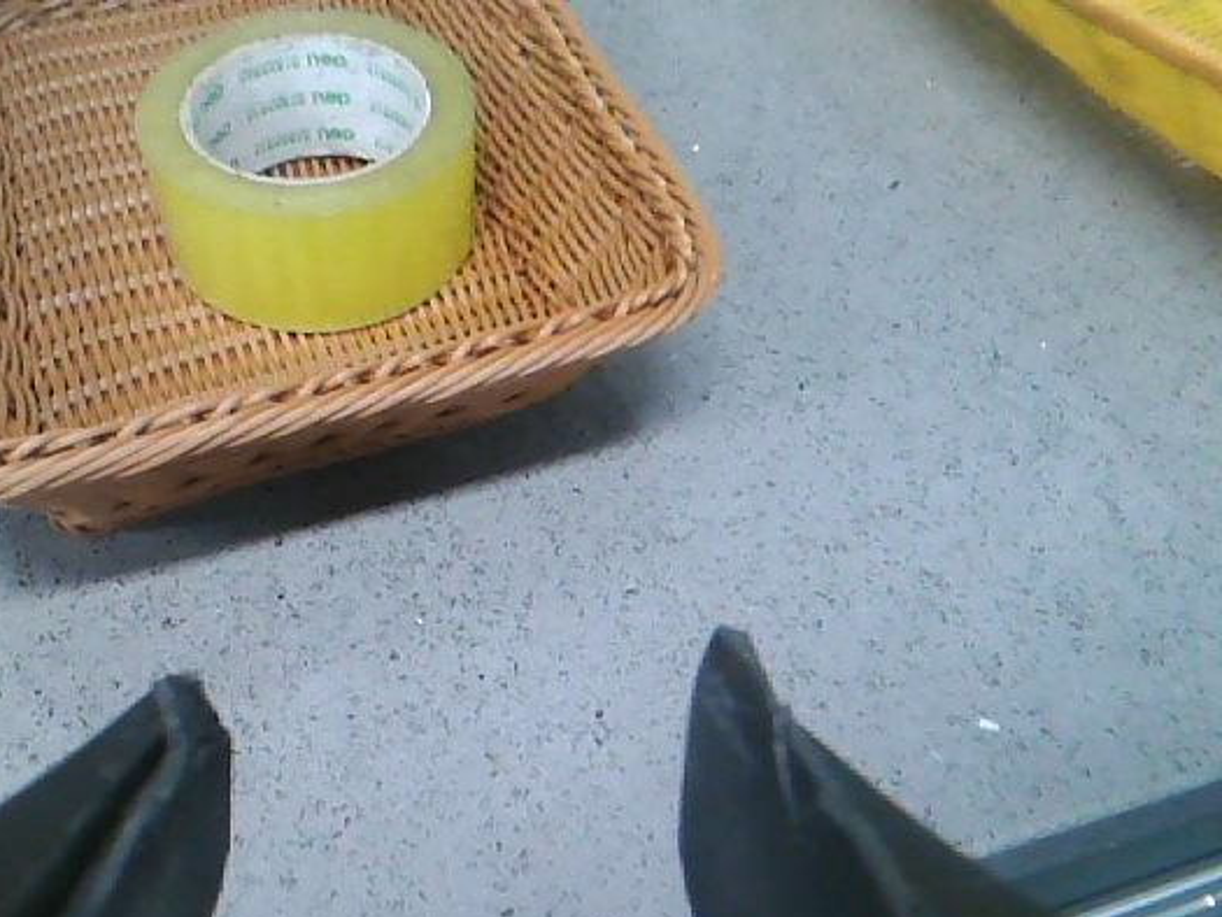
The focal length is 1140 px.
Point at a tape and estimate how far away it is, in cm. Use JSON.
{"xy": [340, 250], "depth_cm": 35.4}
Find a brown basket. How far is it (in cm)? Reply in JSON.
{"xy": [40, 366], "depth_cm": 38.5}
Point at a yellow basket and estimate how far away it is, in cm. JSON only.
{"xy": [1146, 52], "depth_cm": 40.0}
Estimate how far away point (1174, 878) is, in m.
0.313
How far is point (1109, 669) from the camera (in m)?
0.321
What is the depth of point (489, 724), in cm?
31.5
